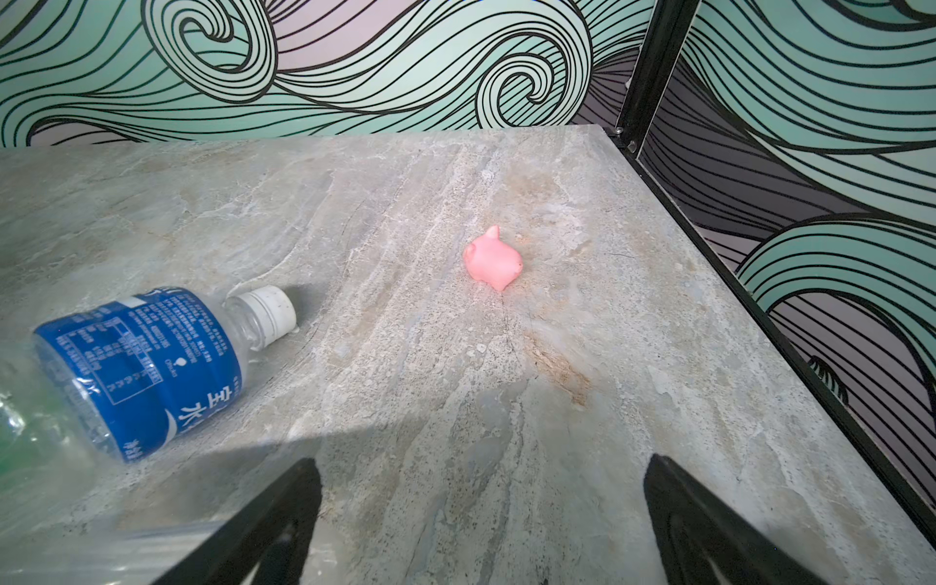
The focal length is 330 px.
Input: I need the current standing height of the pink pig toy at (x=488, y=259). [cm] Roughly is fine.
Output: 3 centimeters
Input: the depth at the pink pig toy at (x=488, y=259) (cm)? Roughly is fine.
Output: 23 centimeters
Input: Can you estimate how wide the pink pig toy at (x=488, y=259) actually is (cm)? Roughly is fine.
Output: 3 centimeters
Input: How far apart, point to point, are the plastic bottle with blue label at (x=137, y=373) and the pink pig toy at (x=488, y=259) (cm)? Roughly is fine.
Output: 18 centimeters
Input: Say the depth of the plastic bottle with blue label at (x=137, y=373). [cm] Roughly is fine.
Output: 13 centimeters
